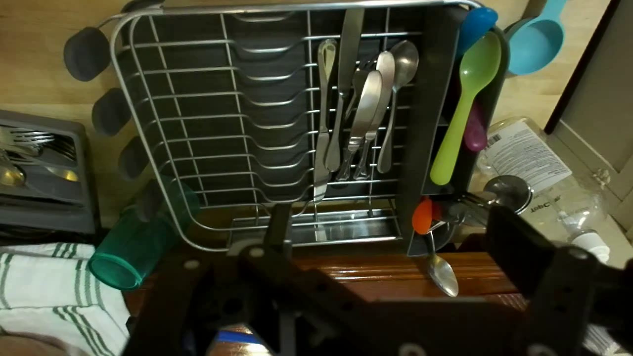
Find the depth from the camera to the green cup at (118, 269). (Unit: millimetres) 431 mm
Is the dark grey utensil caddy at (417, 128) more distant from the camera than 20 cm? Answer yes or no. Yes
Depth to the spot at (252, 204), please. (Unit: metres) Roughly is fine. 0.55 m
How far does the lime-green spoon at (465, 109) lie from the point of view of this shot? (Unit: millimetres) 349 mm
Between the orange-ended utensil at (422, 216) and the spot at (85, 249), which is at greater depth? The spot at (85, 249)
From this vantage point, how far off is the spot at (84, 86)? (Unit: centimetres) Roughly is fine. 47 cm
